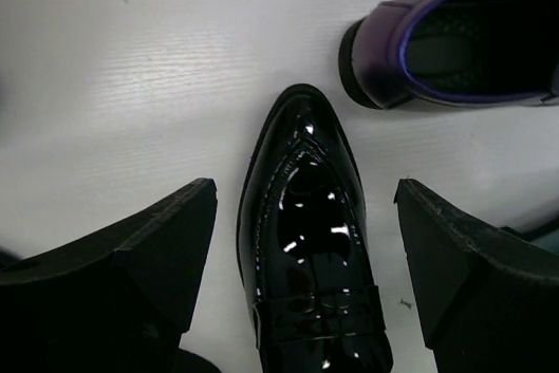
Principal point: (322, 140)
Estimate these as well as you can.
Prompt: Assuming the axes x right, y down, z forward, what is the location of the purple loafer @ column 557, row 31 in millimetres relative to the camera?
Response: (141, -65, 246)

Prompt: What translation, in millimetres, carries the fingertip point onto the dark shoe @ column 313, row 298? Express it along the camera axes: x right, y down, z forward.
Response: (0, 88, 122)

